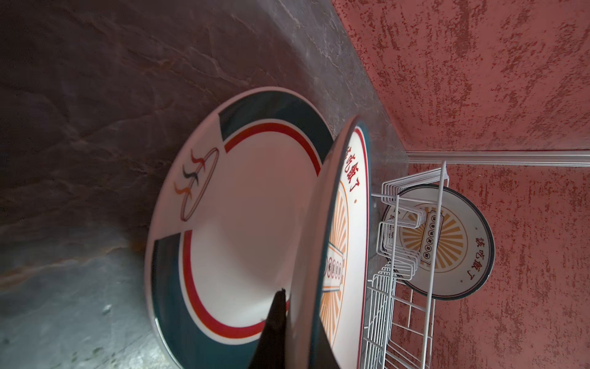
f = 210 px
Can you tell if the teal-and-red plate at [249, 223] is more than 0.1m away from the camera?
[A] No [B] Yes
Answer: [B]
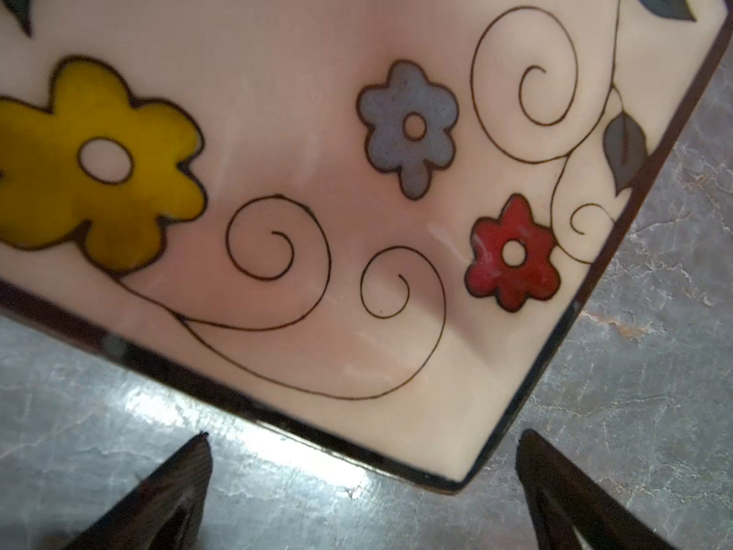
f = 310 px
Can you tell if the grey table at [689, 333] is more than 0.1m away from the camera?
[A] No [B] Yes
Answer: [B]
